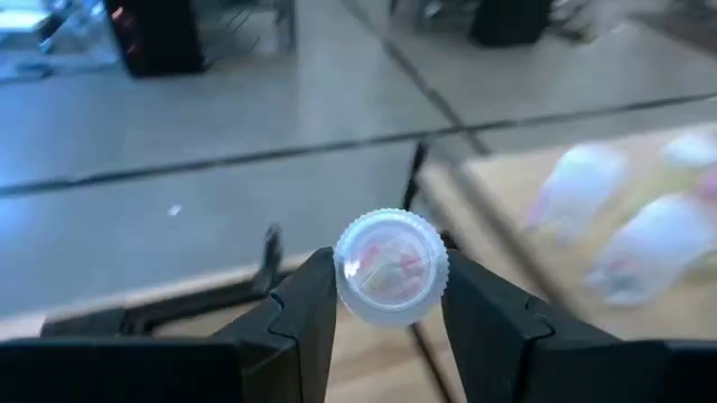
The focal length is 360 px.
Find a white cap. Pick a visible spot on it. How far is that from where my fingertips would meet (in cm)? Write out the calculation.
Where the fingertips would meet: at (394, 268), depth ~ 11.0 cm
White cap: at (389, 252), depth ~ 11.0 cm
Ahead = object depth - fingertip depth = 11.0 - 11.0 = 0.0 cm
Right of the fingertips ~ -0.2 cm
Down from the fingertips ~ -0.5 cm
Distance = sqrt(ahead**2 + right**2 + down**2) = sqrt(0.0**2 + (-0.2)**2 + (-0.5)**2) = 0.5 cm
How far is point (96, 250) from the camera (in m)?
1.312
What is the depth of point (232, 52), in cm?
248.2
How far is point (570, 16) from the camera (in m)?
2.999
